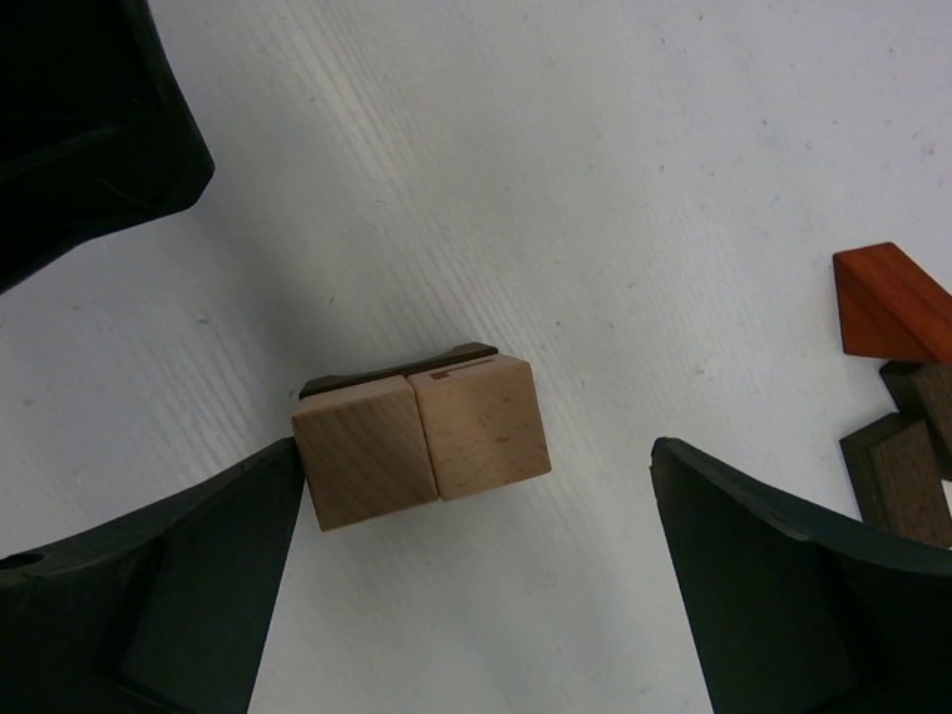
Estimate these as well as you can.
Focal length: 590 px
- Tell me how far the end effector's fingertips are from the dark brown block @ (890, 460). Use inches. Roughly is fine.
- 7in
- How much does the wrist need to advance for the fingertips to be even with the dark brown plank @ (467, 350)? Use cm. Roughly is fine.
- 4cm
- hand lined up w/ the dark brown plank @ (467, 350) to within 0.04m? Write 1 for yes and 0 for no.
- 1
